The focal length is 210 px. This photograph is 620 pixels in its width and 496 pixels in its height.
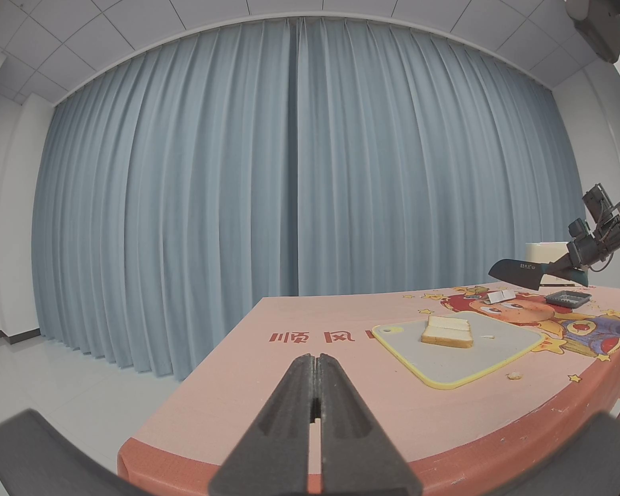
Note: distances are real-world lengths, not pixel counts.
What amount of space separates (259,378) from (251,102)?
58.19 inches

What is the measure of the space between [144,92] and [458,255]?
8.769 ft

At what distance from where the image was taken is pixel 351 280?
46.90 inches

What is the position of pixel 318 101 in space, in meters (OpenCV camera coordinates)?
(0.057, -0.954, 1.186)

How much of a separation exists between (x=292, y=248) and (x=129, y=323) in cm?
129.4

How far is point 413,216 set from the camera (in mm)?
1170

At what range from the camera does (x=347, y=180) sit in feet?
3.908

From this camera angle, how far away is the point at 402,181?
117.0 cm

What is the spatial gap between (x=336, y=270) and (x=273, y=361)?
915 millimetres

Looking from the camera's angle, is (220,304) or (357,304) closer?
(357,304)

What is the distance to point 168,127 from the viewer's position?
1151 millimetres

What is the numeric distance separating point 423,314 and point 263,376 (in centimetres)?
37.6

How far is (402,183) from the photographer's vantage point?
116.4cm

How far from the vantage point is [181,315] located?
1.164 m

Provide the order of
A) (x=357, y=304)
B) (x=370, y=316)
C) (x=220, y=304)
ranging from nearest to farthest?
(x=370, y=316), (x=357, y=304), (x=220, y=304)

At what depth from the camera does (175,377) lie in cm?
112.0

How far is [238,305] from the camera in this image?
3.802ft

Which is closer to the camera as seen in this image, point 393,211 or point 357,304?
point 357,304

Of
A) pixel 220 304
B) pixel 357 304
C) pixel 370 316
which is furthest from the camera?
pixel 220 304

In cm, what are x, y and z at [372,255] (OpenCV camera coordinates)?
(35.5, 4.4, 114.8)

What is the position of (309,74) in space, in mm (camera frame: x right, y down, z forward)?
(-2, -1181, 1168)

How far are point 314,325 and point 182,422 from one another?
0.298m
